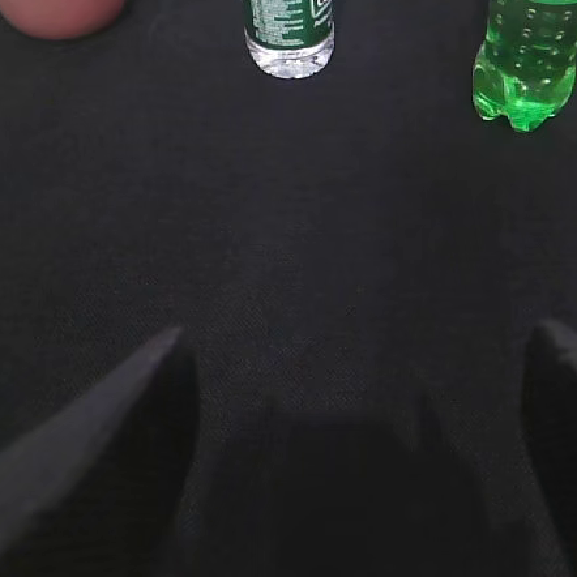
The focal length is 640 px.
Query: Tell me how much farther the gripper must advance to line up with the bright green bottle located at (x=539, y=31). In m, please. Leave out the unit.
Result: 0.199
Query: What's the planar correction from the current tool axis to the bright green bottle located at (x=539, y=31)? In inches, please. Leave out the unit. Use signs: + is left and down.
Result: -3.3, -1.5
